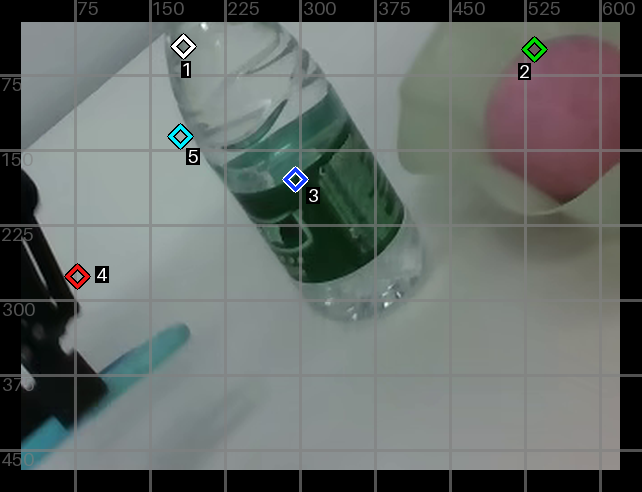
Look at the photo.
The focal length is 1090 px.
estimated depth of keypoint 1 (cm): 41.6
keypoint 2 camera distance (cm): 45.5
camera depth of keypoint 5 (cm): 72.6
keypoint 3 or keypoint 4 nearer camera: keypoint 3
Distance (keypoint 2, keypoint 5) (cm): 32.6
